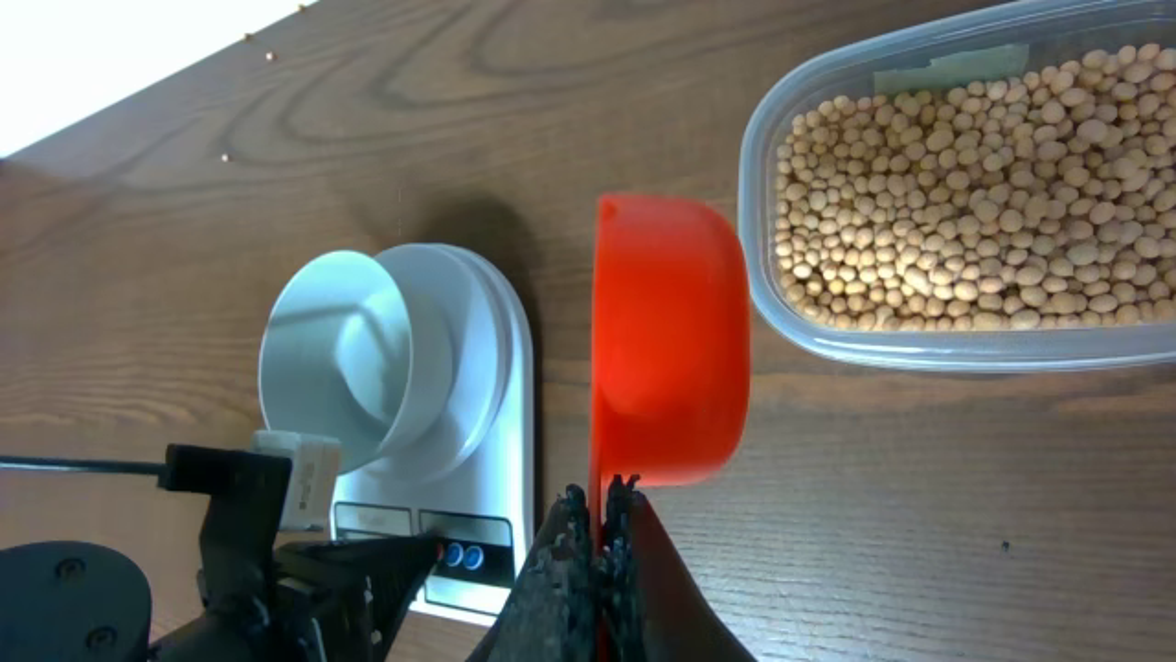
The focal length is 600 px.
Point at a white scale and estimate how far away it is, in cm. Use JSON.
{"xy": [447, 486], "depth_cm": 34.4}
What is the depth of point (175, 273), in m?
0.552
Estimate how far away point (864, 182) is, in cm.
22.6
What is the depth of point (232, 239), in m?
0.515
